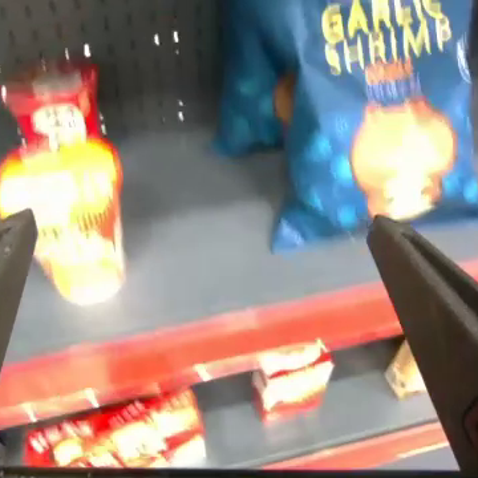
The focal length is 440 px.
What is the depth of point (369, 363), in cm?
76.3
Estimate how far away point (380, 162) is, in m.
0.360
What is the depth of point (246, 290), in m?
0.373
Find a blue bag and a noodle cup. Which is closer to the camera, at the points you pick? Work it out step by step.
Blue bag: pixel (389, 120), depth ~ 35.9 cm
Noodle cup: pixel (64, 213), depth ~ 32.0 cm
Depths: 32.0 < 35.9
Closer to the camera: noodle cup
